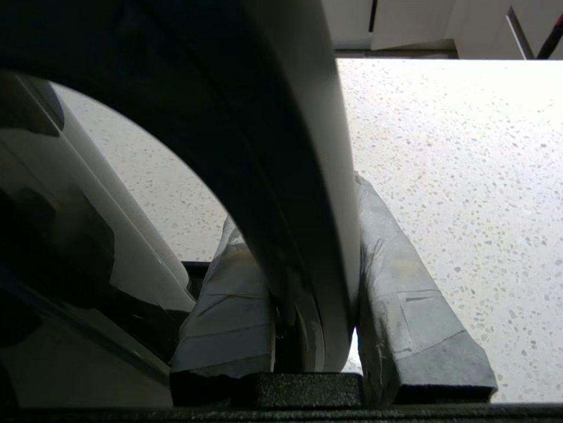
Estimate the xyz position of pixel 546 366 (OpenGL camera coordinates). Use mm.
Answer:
(160, -94, -227)

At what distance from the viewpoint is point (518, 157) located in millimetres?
316

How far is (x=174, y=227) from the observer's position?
1.005ft

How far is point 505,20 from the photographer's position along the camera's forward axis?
1.152 meters

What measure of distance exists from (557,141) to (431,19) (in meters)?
1.414

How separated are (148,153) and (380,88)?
0.781ft

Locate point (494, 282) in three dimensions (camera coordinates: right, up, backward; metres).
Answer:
(0.146, -0.049, -0.259)

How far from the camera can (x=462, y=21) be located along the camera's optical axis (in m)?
1.433

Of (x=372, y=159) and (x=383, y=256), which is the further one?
(x=372, y=159)

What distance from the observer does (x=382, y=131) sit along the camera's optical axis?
34.7cm

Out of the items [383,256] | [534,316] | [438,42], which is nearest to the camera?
[383,256]

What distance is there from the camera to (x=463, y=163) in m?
0.318

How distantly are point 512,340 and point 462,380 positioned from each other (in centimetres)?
21.6

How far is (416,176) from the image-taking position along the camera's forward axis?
0.314 metres

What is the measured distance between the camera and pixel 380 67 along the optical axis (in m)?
0.399

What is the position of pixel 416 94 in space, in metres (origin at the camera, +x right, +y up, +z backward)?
(0.132, 0.114, -0.370)

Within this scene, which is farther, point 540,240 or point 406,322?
point 540,240

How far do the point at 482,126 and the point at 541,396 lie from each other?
0.725ft

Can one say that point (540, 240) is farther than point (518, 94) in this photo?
No

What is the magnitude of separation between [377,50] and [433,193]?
4.937 ft

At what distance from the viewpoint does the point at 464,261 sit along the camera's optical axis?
0.269 meters

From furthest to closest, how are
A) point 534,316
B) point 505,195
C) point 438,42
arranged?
point 438,42 > point 505,195 > point 534,316
